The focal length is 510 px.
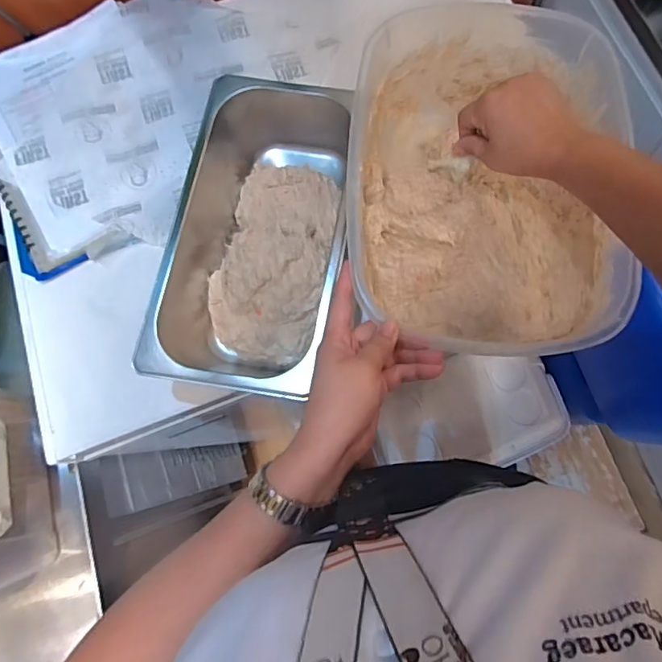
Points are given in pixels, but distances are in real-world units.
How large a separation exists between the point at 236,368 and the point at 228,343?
3.4 cm

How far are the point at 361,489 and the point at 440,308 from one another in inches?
6.97

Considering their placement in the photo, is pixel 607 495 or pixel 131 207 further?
pixel 607 495

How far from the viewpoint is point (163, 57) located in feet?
2.170

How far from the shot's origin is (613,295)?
422mm

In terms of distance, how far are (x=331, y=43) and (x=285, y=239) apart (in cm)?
30.2

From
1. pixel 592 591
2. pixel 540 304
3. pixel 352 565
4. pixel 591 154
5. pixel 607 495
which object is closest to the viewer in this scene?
pixel 592 591

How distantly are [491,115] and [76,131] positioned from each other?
0.518 meters

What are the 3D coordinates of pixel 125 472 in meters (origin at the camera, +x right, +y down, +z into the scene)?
(-0.275, 0.188, 0.794)

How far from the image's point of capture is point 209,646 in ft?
0.841

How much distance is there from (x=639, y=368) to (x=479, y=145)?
52.9 centimetres

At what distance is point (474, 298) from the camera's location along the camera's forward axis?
18.90 inches

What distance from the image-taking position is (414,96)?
0.582 meters

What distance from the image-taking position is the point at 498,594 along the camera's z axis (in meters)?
0.223

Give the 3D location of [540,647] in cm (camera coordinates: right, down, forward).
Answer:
(8.2, 11.9, 20.1)

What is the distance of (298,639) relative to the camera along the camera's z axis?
242mm

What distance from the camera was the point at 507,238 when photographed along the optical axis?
492 mm

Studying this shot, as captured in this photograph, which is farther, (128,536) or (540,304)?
(128,536)

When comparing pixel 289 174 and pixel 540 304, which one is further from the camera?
pixel 289 174

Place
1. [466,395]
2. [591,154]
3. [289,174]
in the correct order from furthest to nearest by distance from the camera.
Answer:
[466,395], [289,174], [591,154]

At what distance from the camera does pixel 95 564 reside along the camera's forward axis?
64.6cm

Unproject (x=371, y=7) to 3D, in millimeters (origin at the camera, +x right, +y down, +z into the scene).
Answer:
(57, -445, 648)

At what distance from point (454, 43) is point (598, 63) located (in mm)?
152
